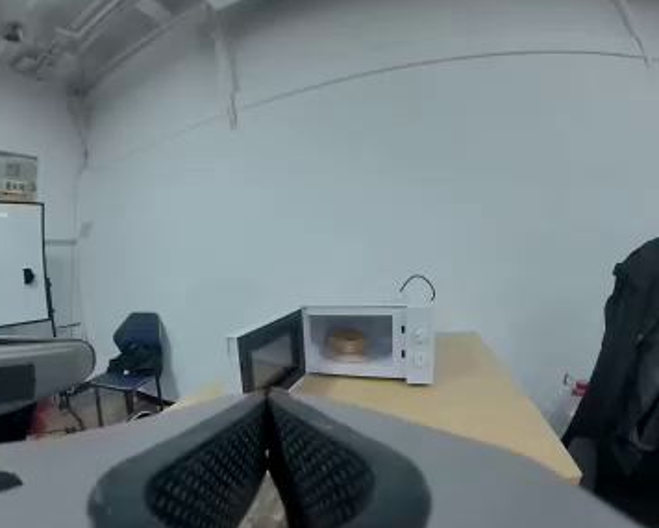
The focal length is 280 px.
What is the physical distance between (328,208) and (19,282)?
206.5cm

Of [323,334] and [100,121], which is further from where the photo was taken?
[100,121]

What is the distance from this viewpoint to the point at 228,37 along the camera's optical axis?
149.8 cm

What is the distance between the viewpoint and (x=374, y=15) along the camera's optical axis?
1.286 metres

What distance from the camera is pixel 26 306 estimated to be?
119.6 cm

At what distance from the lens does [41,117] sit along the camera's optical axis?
1427 mm

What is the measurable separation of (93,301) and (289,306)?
1840mm

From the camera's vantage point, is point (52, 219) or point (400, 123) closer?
point (400, 123)

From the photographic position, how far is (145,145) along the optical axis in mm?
1675

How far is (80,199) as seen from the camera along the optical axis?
1.848m

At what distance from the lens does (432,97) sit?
127.0 cm

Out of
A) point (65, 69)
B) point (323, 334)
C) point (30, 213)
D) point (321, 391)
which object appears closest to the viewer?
point (321, 391)

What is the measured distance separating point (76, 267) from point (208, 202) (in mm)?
1531

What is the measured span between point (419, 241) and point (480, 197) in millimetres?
359

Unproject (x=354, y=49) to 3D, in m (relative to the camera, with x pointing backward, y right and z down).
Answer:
(-1.331, 0.183, -1.183)

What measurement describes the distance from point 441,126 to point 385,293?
85.8cm

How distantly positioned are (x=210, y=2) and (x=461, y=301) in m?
2.169

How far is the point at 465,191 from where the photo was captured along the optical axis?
4.189 ft

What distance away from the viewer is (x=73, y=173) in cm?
177.8

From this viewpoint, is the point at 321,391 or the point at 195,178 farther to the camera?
the point at 195,178

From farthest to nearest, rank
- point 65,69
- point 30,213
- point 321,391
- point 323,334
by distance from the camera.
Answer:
1. point 65,69
2. point 30,213
3. point 323,334
4. point 321,391

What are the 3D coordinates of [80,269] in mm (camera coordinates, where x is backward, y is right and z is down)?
(-1865, -2162, 79)

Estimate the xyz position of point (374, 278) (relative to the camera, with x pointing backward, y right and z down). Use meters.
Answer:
(-1.394, 0.224, 0.073)
